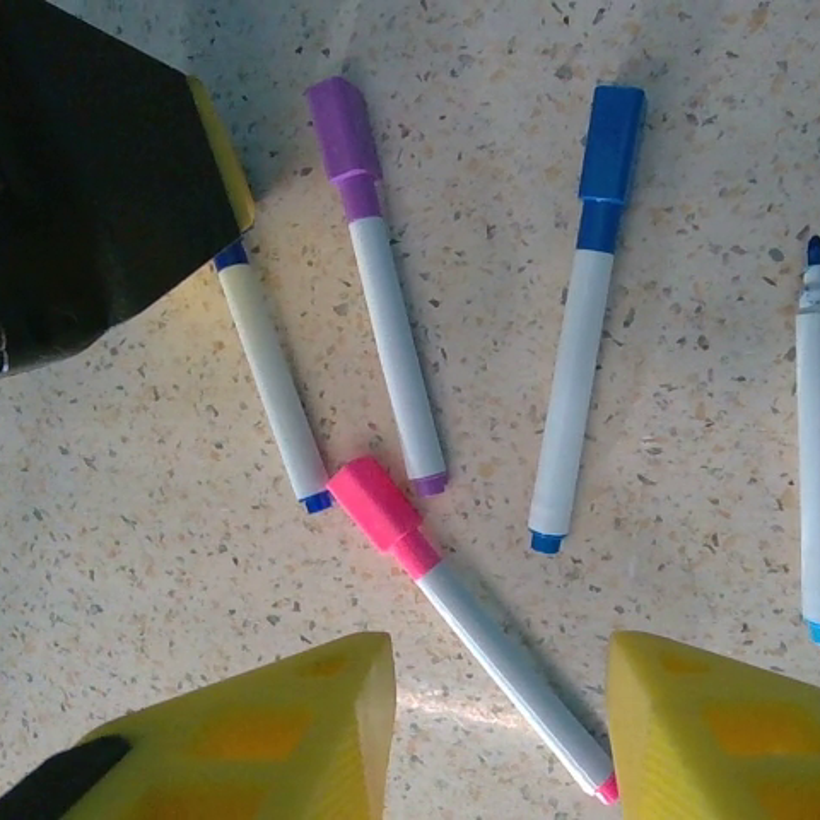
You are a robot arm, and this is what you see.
Suppose someone at the camera is told the pink pen cap at column 363, row 487 is leftward of the blue pen at column 617, row 111. Were they told the truth? yes
If crop_x is updated from the pink pen cap at column 363, row 487's center x to the blue pen at column 617, row 111's center x, does the crop move toward the right or left? right
In OpenGL-style texture coordinates with v = 0 at the bottom of the image, which has the smaller v, the pink pen cap at column 363, row 487 or the blue pen at column 617, row 111? the pink pen cap
